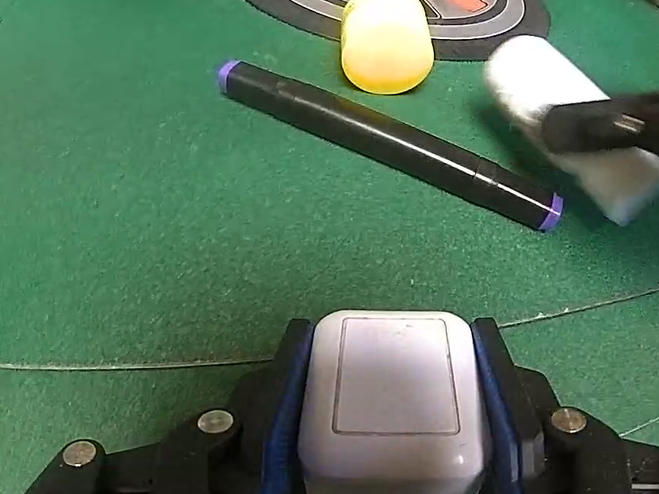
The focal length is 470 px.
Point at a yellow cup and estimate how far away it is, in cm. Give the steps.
Pixel: (387, 39)
Endpoints: (340, 39), (431, 39)
Size in the image = 431 - 340 = 91 px
True size ≈ 3.8 cm
Distance from the camera = focal length × true size / size in the image = 470 × 3.8 / 91 = 19.6 cm
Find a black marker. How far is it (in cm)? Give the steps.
Pixel: (391, 142)
Endpoints: (381, 163), (399, 121)
Size in the image = √((399 - 381)² + (163 - 121)²) = 46 px
True size ≈ 1.8 cm
Distance from the camera = focal length × true size / size in the image = 470 × 1.8 / 46 = 18.4 cm
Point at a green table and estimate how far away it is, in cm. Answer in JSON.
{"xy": [31, 165], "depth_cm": 14.4}
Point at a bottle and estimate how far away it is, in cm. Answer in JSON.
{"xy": [521, 73], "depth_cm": 17.3}
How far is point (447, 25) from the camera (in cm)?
25.8
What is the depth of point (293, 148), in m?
0.176
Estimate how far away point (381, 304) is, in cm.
14.4
